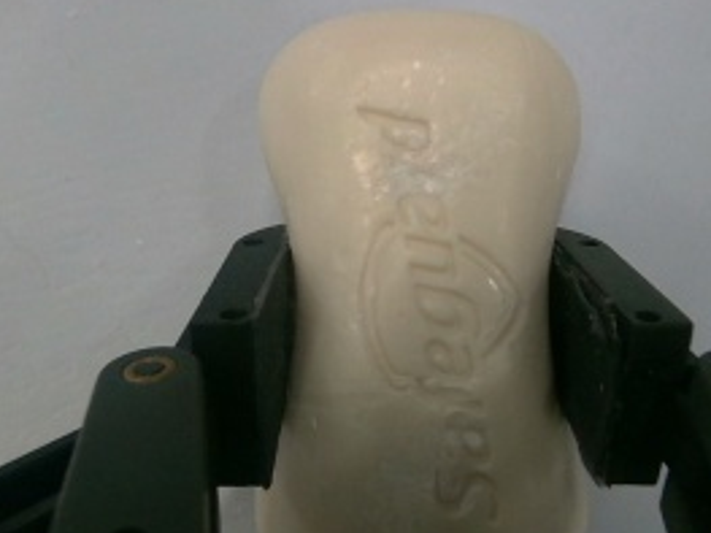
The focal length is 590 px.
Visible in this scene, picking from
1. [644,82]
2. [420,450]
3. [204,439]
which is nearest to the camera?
[204,439]

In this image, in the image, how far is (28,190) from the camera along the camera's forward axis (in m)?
0.116

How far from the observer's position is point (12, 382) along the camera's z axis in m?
0.114

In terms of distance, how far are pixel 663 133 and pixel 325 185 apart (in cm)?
7.0

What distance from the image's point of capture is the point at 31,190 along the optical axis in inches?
4.58

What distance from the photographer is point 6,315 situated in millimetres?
115

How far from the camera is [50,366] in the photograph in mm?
114

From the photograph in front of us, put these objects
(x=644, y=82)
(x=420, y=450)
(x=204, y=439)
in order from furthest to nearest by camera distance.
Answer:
(x=644, y=82) > (x=420, y=450) > (x=204, y=439)

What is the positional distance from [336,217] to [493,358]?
0.032 metres

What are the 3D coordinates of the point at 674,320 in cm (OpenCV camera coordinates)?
(4.1, 0.7, 7.3)

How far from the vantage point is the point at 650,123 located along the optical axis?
11.4 centimetres

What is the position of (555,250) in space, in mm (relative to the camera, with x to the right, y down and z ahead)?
(34, -3, 98)

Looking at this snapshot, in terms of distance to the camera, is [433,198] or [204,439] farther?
[433,198]

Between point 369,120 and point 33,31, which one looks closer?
point 369,120

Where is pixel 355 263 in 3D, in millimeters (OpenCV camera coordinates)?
(0, 0, 89)

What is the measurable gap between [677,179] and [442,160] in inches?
2.21

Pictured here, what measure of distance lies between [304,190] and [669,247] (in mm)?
72

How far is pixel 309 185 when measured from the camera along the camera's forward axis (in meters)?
0.093

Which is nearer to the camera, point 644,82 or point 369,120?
point 369,120

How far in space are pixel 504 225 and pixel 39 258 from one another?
8.8 cm

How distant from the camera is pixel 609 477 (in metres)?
0.078

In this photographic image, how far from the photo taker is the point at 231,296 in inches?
3.24
